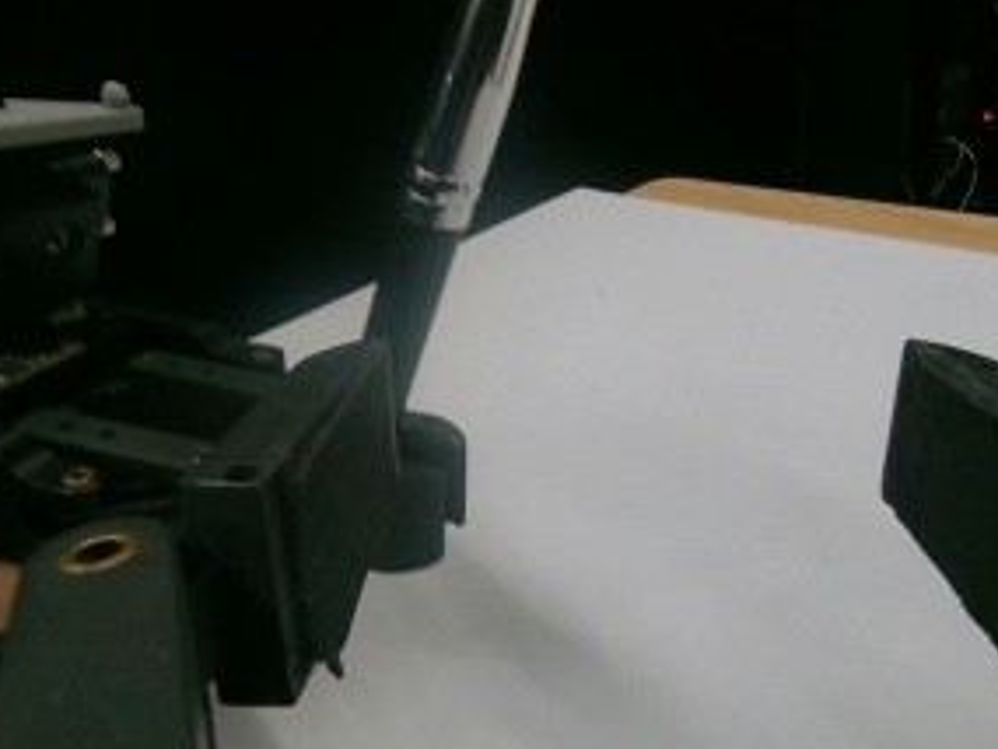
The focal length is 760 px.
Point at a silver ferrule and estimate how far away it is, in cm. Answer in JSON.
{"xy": [460, 124], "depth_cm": 12.3}
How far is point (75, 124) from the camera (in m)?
0.16
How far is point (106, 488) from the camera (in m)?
0.14
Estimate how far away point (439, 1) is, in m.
1.24
